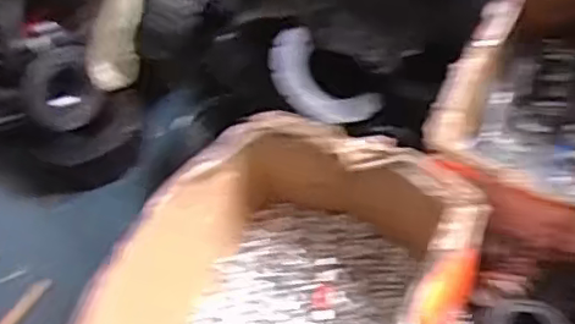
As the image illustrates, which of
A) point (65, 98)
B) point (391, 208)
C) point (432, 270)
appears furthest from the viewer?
point (65, 98)

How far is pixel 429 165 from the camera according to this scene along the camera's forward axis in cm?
33.4

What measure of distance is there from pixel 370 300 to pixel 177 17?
0.220m

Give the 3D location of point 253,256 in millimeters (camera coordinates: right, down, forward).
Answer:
(-18, 53, 401)

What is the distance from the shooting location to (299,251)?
39.8 centimetres

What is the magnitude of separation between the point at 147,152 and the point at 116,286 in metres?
0.158

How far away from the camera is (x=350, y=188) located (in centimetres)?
38.2

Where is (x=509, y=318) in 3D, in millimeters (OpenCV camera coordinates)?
(101, 71, 307)

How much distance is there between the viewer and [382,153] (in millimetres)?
355

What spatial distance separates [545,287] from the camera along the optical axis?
0.332 m

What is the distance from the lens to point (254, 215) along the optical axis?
0.417 m

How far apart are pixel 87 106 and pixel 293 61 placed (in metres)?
0.136

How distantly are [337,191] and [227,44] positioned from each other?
153 millimetres

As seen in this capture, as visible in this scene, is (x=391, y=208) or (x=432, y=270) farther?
(x=391, y=208)

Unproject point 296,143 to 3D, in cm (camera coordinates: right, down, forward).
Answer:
(0.6, -0.9, 37.2)

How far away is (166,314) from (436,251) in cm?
15.3

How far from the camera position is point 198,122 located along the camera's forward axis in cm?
45.7

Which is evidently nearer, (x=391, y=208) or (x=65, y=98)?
(x=391, y=208)

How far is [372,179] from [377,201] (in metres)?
0.012

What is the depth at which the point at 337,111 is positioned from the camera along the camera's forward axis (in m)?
0.432

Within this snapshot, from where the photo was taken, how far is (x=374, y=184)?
1.255 ft

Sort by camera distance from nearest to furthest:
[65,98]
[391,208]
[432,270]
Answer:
[432,270], [391,208], [65,98]
